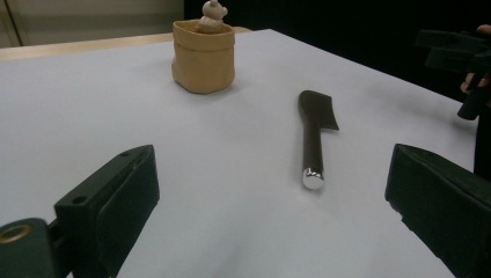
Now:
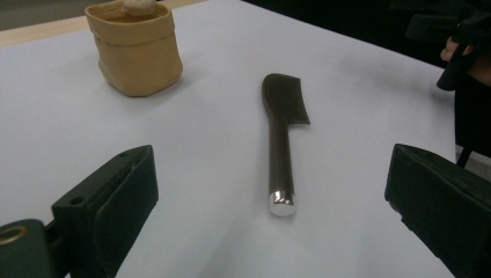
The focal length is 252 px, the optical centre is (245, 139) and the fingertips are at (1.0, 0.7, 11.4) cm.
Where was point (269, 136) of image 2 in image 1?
[303, 134]
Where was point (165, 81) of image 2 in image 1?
[220, 84]
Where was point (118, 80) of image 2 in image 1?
[186, 78]
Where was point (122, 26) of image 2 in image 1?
[198, 35]
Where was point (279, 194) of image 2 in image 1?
[311, 169]
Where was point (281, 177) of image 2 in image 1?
[313, 159]
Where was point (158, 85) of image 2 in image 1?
[214, 86]
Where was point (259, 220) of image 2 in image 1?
[293, 190]
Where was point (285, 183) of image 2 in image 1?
[316, 163]
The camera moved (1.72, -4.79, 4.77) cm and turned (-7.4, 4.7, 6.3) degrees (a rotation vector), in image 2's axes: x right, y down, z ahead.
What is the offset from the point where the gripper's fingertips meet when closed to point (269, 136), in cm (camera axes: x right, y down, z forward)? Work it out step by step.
Same point in image 1: (303, 134)
Lens distortion: small
Without the rotation = (303, 134) rotated by (7.4, -4.7, -6.3) degrees = (280, 96)
Shift in y = 96 - 136 = -40 px
Pixels from centre = 96 - 139 = -43 px
Depth = (focal length × move down - pixels from centre × move ahead) / shift = (252 × (-4.79) - (-43) × 4.77) / (-40) = (-1207.08 - (-205.11)) / (-40) = -1001.97 / (-40) = 25.0 cm
Right of the camera = (x - centre x) × depth / focal length = (269 - 245) × 25.0 / 252 = 2.4 cm
Down from the camera = (y - centre y) × depth / focal length = (136 - 139) × 25.0 / 252 = -0.3 cm
From the fingertips = (right, down, depth) - fingertips = (2.4, -0.3, 25.0) - (1.0, 0.7, 11.4) = (1.4, -1.0, 13.6) cm
Between the fingers? no
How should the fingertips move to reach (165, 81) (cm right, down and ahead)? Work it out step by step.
Same point in image 1: (220, 84)
Lens distortion: small
Without the rotation = (220, 84) rotated by (7.4, -4.7, -6.3) degrees = (190, 52)
Shift in y = 52 - 81 = -29 px
Pixels from centre = 52 - 139 = -87 px
Depth = (focal length × move down - pixels from centre × move ahead) / shift = (252 × (-4.79) - (-87) × 4.77) / (-29) = (-1207.08 - (-414.99)) / (-29) = -792.09 / (-29) = 27.3 cm
Right of the camera = (x - centre x) × depth / focal length = (165 - 245) × 27.3 / 252 = -8.7 cm
Down from the camera = (y - centre y) × depth / focal length = (81 - 139) × 27.3 / 252 = -6.3 cm
From the fingertips = (right, down, depth) - fingertips = (-8.7, -6.3, 27.3) - (1.0, 0.7, 11.4) = (-9.7, -7.0, 15.9) cm
Between the fingers? no
